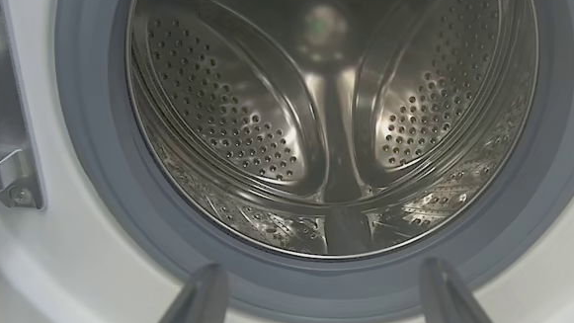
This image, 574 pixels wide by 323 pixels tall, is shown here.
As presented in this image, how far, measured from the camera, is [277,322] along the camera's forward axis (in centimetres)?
36.1

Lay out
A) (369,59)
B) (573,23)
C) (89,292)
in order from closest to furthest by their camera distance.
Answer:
(573,23) < (89,292) < (369,59)

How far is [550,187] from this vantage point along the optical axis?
30.6cm

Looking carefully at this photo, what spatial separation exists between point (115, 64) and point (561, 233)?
0.32 meters

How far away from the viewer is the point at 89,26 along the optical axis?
26.9 cm

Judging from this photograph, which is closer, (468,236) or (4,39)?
(4,39)

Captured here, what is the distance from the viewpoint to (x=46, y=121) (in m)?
0.29

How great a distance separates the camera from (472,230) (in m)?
0.36

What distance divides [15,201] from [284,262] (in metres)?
0.20

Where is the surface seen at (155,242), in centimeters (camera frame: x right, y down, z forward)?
(-8.6, 5.5, 32.7)

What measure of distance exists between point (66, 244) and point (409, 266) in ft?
0.80

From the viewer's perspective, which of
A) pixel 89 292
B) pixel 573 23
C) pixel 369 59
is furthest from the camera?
pixel 369 59

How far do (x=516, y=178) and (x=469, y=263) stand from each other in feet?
0.23

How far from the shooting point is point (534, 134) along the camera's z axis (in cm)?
31.9

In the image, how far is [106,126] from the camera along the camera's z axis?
0.969 feet

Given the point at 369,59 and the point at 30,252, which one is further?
the point at 369,59

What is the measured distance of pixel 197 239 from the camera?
0.35m

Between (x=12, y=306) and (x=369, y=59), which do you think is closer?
(x=12, y=306)

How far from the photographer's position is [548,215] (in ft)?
1.03

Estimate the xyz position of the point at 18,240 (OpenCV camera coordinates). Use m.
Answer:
(-0.174, 0.052, 0.326)

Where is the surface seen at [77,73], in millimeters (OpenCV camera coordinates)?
(-115, -48, 281)

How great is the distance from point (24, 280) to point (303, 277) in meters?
0.19

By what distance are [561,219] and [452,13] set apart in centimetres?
32.7
